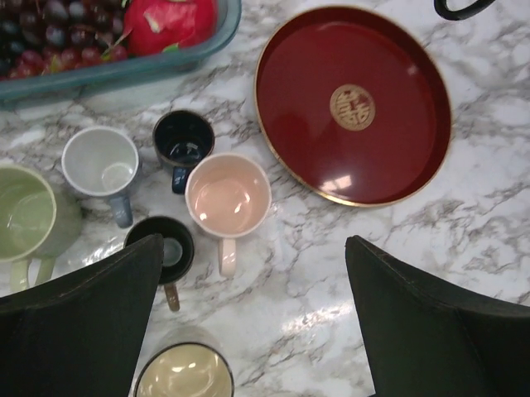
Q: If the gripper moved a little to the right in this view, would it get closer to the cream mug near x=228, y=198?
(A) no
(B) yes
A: (A) no
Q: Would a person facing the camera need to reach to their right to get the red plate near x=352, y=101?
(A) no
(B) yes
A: (A) no
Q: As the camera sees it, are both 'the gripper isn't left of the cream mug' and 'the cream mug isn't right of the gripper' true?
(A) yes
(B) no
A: (A) yes
